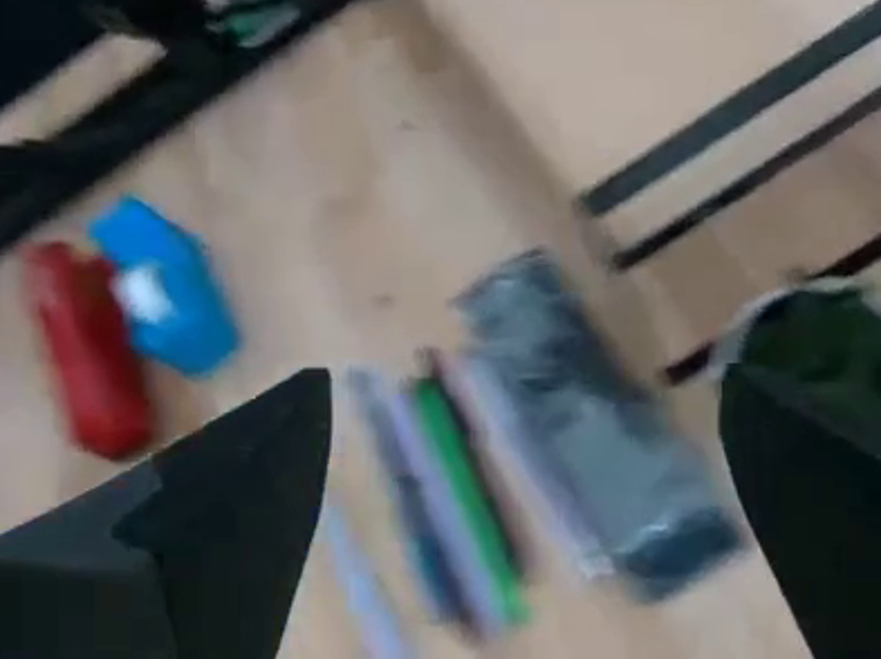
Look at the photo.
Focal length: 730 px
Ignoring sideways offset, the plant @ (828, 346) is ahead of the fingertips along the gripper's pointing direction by 14.8 cm.
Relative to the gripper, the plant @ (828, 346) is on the right.
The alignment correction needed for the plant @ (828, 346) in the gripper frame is 12.8 cm right and 6.6 cm down.
